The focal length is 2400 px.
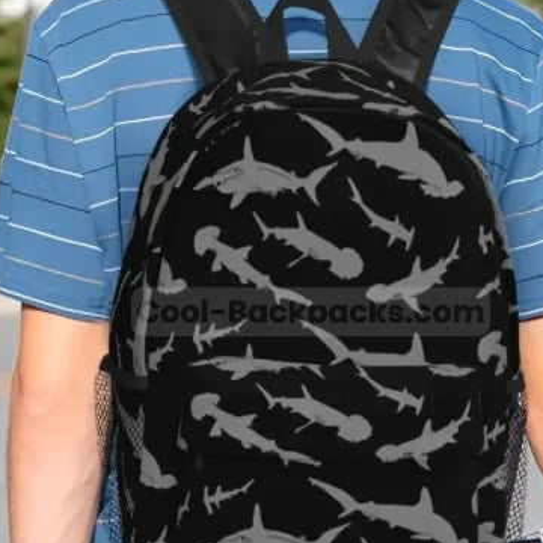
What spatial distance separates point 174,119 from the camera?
7.42ft

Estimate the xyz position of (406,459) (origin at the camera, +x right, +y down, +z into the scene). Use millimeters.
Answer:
(124, 172, 2193)

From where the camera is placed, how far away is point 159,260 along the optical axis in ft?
7.22

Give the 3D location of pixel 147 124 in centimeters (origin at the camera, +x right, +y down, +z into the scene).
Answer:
(-12, -14, 231)

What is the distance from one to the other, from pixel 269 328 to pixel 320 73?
0.24 m

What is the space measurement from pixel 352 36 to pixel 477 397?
1.23ft

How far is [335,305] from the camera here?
7.16 feet

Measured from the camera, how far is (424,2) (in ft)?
7.66

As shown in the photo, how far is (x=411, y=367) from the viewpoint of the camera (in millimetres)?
2190

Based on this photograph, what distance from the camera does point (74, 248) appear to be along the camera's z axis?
234 cm

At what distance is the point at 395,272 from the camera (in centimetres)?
219

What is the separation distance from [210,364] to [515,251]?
40 cm

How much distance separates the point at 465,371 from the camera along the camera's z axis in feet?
7.25

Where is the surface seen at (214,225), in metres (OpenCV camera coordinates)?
(-0.05, -0.04, 2.19)

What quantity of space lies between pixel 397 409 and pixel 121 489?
0.98 ft

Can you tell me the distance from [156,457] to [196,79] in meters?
0.37

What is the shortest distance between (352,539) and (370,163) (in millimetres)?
344

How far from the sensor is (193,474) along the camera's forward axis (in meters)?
2.20
